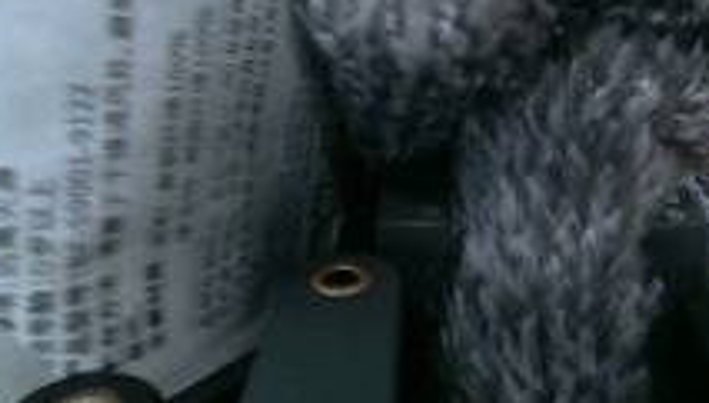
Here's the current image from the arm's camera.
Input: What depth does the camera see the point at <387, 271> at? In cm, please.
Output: About 7.7 cm.
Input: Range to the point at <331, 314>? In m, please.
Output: 0.071 m or so.
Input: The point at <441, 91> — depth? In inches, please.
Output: That's 3.0 in.
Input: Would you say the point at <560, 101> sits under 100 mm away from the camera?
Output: yes
